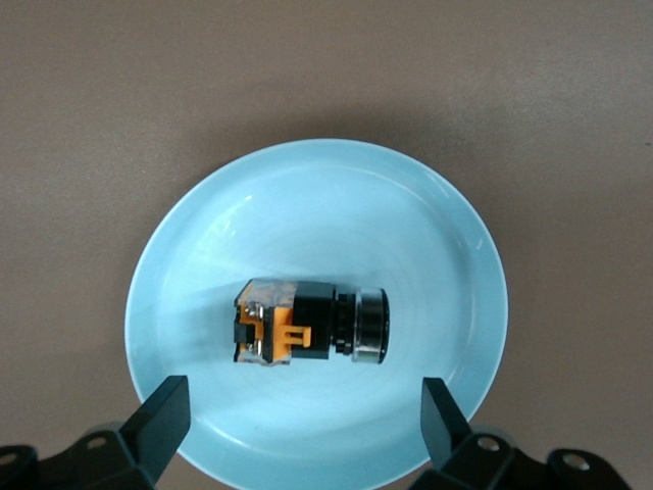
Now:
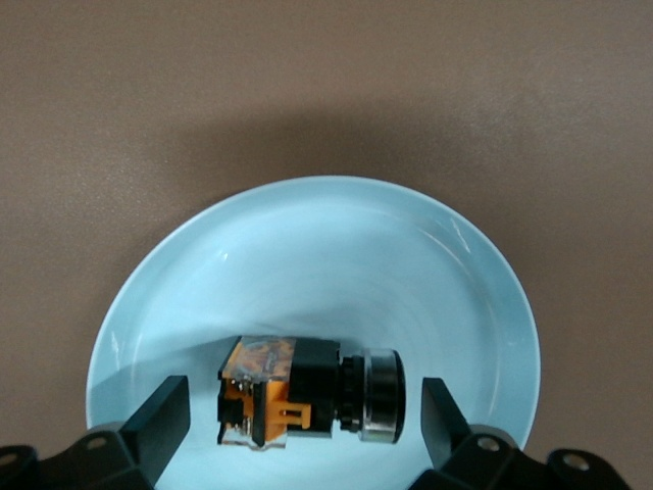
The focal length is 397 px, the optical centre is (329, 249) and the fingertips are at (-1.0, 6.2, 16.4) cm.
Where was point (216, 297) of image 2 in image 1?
[230, 246]
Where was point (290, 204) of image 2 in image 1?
[292, 165]
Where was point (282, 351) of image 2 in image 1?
[286, 289]
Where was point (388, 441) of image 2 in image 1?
[374, 361]
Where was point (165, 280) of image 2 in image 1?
[188, 229]
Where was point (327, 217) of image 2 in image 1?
[325, 178]
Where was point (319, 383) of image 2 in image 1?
[318, 311]
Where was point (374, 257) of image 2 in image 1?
[367, 214]
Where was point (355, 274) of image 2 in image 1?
[349, 227]
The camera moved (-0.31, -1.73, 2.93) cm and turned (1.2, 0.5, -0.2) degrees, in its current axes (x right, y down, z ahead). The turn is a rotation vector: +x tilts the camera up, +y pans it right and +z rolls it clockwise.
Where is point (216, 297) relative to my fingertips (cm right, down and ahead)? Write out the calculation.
Same point in image 1: (230, 246)
Lens distortion: small
Corrected for the turn = (230, 246) rotated by (-1.2, -0.5, 0.2) degrees = (226, 254)
Parallax in y = 254 - 297 = -43 px
Pixels from centre = 254 - 249 = 5 px
Depth = (focal length * move down - pixels from centre * move ahead) / parallax = (397 * (-1.73) - 5 * 2.93) / (-43) = (-686.81 - 14.65) / (-43) = -701.46 / (-43) = 16.3 cm
Right of the camera = (x - centre x) * depth / focal length = (216 - 329) * 16.3 / 397 = -4.6 cm
Down from the camera = (y - centre y) * depth / focal length = (297 - 249) * 16.3 / 397 = 2.0 cm
From the fingertips = (right, down, depth) - fingertips = (-4.6, 2.0, 16.3) - (-1.0, 6.2, 16.4) = (-3.6, -4.2, -0.1) cm
Would the fingertips close on that exact spot? no
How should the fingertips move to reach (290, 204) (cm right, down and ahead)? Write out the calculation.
Same point in image 1: (292, 165)
Lens distortion: small
Corrected for the turn = (292, 165) rotated by (-1.2, -0.5, 0.2) degrees = (289, 173)
Parallax in y = 173 - 204 = -31 px
Pixels from centre = 173 - 249 = -76 px
Depth = (focal length * move down - pixels from centre * move ahead) / parallax = (397 * (-1.73) - (-76) * 2.93) / (-31) = (-686.81 - (-222.68)) / (-31) = -464.13 / (-31) = 15.0 cm
Right of the camera = (x - centre x) * depth / focal length = (290 - 329) * 15.0 / 397 = -1.5 cm
Down from the camera = (y - centre y) * depth / focal length = (204 - 249) * 15.0 / 397 = -1.7 cm
From the fingertips = (right, down, depth) - fingertips = (-1.5, -1.7, 15.0) - (-1.0, 6.2, 16.4) = (-0.5, -7.9, -1.4) cm
Would the fingertips close on that exact spot? no
